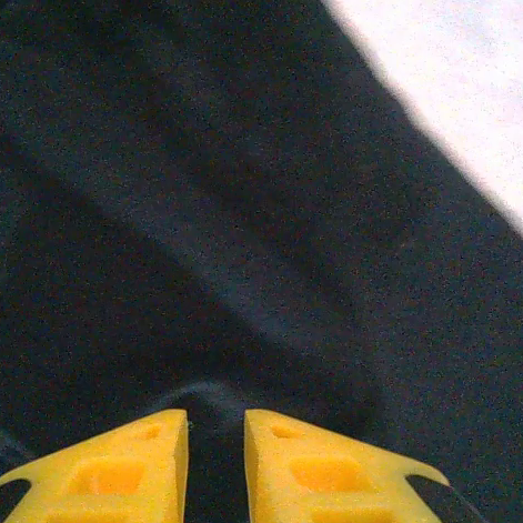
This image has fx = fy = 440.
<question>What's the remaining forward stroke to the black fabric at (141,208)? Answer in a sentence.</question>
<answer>The black fabric at (141,208) is 96 millimeters ahead.</answer>
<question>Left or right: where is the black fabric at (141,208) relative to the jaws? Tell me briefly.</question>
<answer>Easy: left.</answer>
